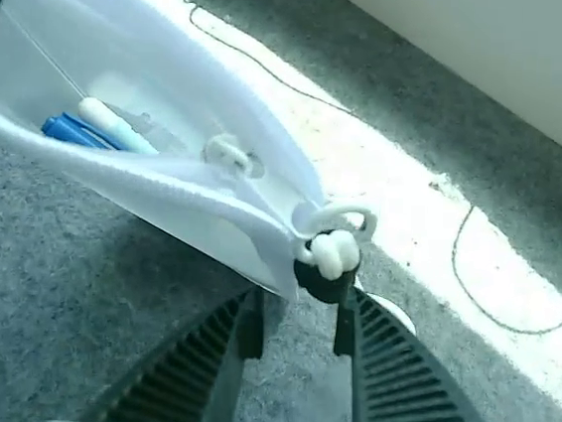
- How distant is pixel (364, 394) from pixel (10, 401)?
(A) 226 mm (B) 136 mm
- (A) 226 mm
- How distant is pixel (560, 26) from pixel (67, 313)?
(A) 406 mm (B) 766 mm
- (A) 406 mm
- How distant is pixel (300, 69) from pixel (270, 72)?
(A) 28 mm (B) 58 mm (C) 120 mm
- (A) 28 mm
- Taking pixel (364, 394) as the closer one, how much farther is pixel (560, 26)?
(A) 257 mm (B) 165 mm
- (A) 257 mm
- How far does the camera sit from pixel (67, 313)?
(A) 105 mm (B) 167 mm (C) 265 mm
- (C) 265 mm
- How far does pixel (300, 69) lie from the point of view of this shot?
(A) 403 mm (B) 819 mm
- (A) 403 mm
